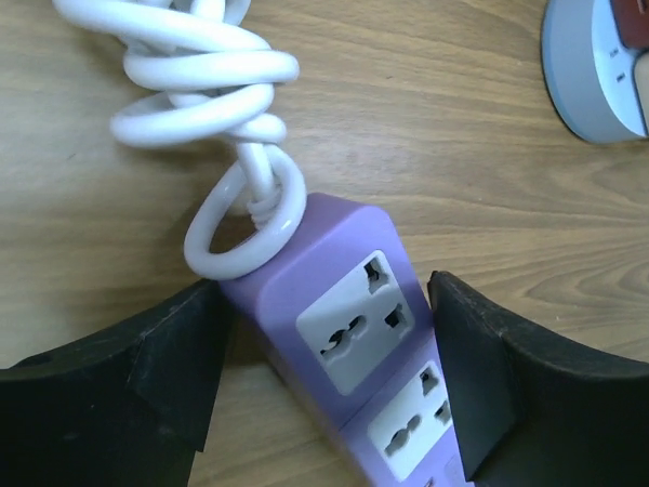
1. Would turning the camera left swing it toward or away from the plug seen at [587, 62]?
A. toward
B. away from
B.
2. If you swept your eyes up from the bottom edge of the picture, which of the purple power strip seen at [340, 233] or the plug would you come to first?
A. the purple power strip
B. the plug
A.
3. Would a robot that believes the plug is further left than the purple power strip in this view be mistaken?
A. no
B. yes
B.
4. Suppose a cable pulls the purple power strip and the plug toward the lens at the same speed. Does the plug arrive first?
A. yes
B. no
B.
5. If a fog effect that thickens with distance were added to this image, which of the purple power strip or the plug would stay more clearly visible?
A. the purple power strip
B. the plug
A.
